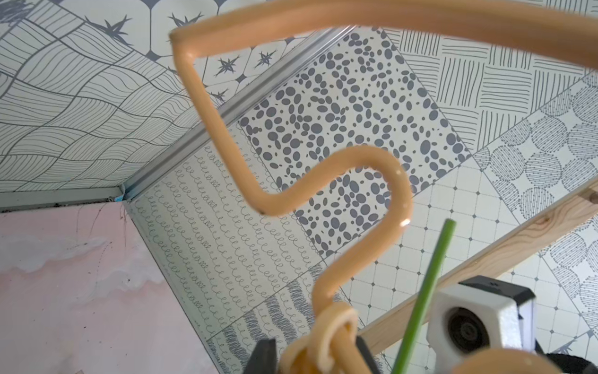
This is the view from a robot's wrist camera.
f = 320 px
Prompt: the camera and the spot at (106, 168) more than 24 cm apart? (yes/no)
Response: Yes

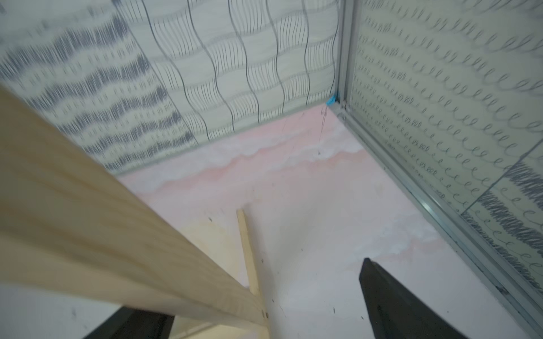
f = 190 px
Prompt: the camera and the spot at (162, 49) more than 60 cm apart? (yes/no)
Response: No

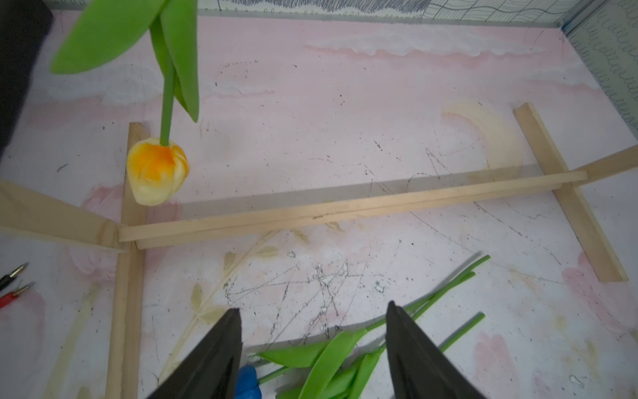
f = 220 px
Prompt: the camera and the spot at (188, 376) more than 9 cm apart? (yes/no)
Response: No

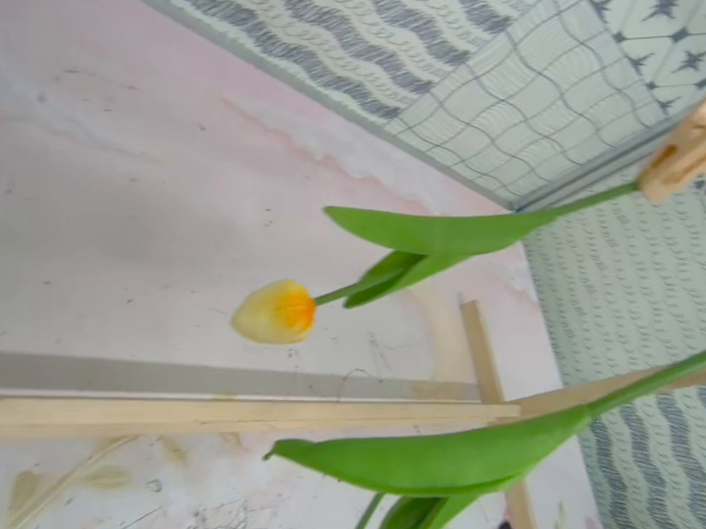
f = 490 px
Prompt: the camera and the spot at (569, 302) more than 40 cm apart? (yes/no)
Response: Yes

